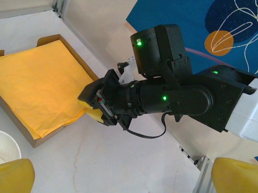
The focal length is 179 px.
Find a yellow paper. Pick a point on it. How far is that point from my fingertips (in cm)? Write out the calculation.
Where the fingertips would meet: pixel (122, 167), depth ~ 9.4 cm
Yellow paper: pixel (29, 83), depth ~ 38.0 cm
Forward = object depth - fingertip depth = 38.0 - 9.4 = 28.6 cm
Right of the fingertips ~ -19.5 cm
Down from the fingertips ~ -7.3 cm
Total distance = sqrt(forward**2 + right**2 + down**2) = sqrt(28.6**2 + (-19.5)**2 + (-7.3)**2) = 35.4 cm
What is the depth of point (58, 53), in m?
0.45
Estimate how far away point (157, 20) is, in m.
0.47
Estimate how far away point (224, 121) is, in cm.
19.5
